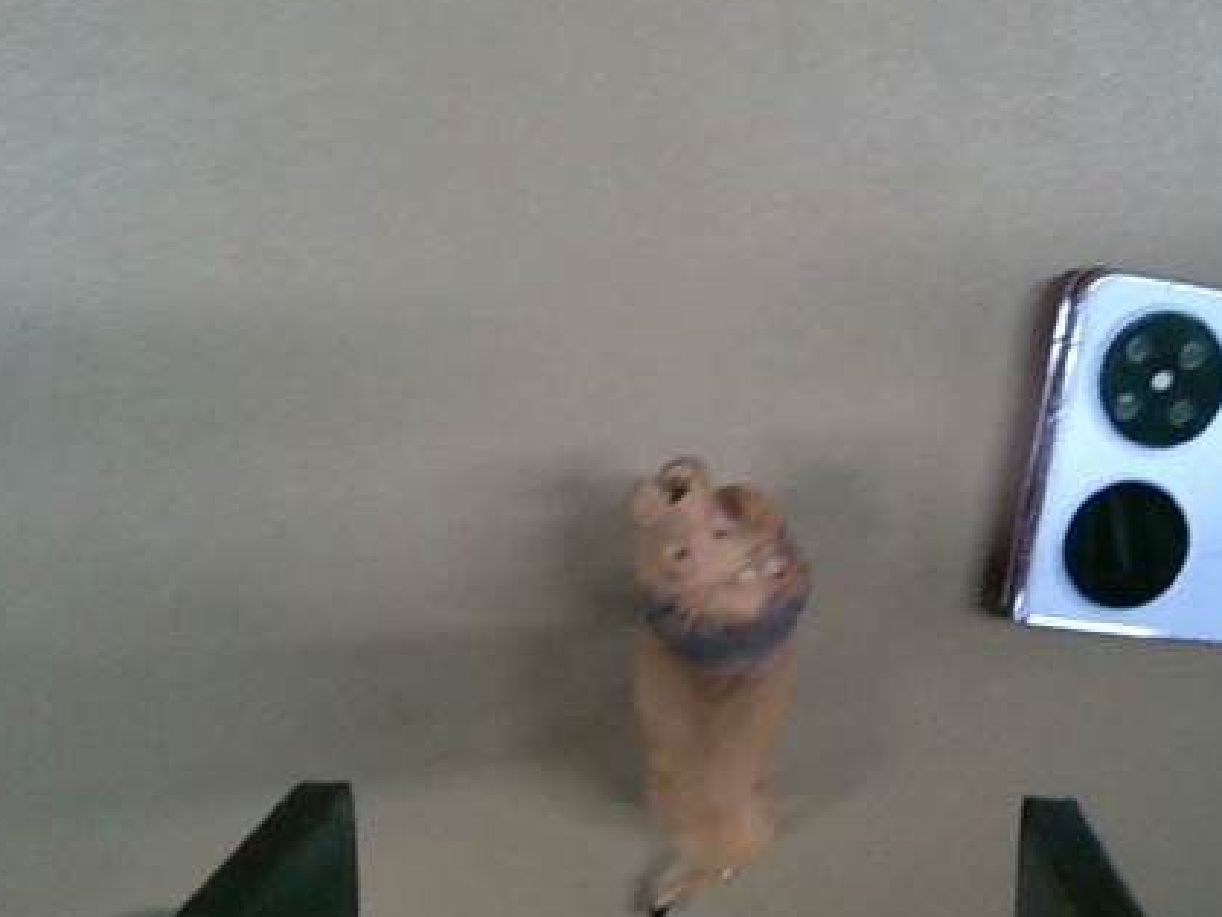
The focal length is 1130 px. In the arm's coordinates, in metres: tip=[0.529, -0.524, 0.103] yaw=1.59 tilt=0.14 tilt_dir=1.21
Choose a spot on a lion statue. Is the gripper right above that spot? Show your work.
Lion statue: at (714, 688)
Where the gripper would land: (670, 716)
Error right in the picture ≈ 0.008 m
Error up in the picture ≈ 0.009 m
Picture right, in the arm's axes = (cos(yaw), sin(yaw)) = (cos(1.59), sin(1.59)) = (-0.019, 1.000)
Picture up, in the arm's axes = (-sin(yaw), cos(yaw)) = (-1.000, -0.019)
Move = error right × picture right + error up × picture up = 0.008 × (-0.019, 1.000) + 0.009 × (-1.000, -0.019) = (-0.009, 0.008) m
Goal = tip + move = (0.529, -0.524) + (-0.009, 0.008) = (0.520, -0.516) m
Length of the move = √((-0.009)² + 0.008²) = 0.012 m
Lined up (within 0.02 m)? 0.012 < 0.02, so yes
